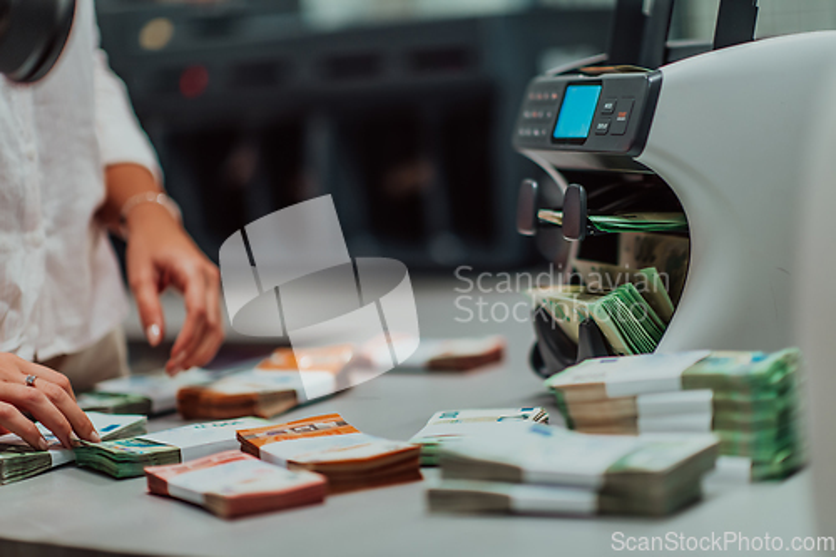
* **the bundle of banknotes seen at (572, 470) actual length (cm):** 15.1
